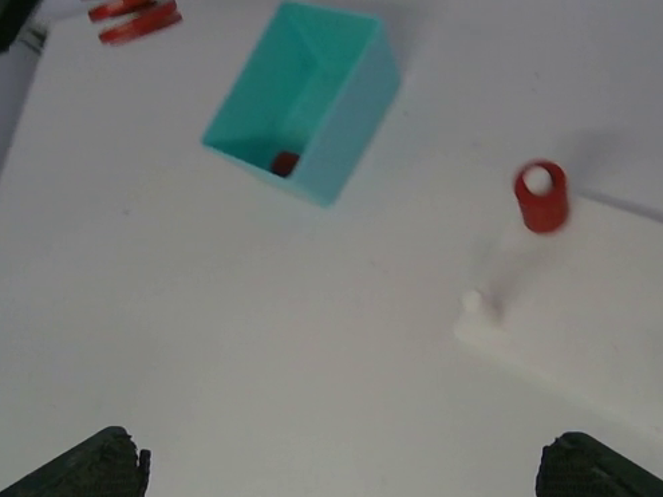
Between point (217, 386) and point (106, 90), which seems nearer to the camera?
point (217, 386)

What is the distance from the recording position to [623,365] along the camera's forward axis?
0.315 metres

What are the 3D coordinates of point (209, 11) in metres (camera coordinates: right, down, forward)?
(-0.140, -0.272, 0.616)

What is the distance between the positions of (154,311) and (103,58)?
1.212ft

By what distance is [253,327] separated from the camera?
1.462 ft

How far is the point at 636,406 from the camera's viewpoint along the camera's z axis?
1.001ft

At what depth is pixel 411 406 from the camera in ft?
1.205

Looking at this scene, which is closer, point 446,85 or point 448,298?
point 448,298

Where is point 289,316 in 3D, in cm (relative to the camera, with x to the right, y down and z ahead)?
(-3.5, 5.7, 43.4)

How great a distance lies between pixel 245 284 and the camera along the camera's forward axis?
46.5 cm

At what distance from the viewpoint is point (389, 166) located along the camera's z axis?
44.4 centimetres

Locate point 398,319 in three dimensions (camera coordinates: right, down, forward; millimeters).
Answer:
(51, 54, 394)

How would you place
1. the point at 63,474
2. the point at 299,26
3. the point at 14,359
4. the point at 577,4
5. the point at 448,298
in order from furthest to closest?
the point at 14,359
the point at 299,26
the point at 577,4
the point at 448,298
the point at 63,474

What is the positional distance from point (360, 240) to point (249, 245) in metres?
0.108

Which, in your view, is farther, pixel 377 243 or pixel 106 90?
pixel 106 90

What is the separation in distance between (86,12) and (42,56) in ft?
0.298

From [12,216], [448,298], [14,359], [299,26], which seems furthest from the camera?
[12,216]

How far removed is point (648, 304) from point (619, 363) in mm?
41

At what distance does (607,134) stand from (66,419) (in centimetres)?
53.5

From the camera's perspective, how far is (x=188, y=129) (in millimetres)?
565

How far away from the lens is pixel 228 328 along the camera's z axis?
457mm

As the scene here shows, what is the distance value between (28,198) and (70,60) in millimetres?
201

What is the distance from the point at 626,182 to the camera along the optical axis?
35.8cm
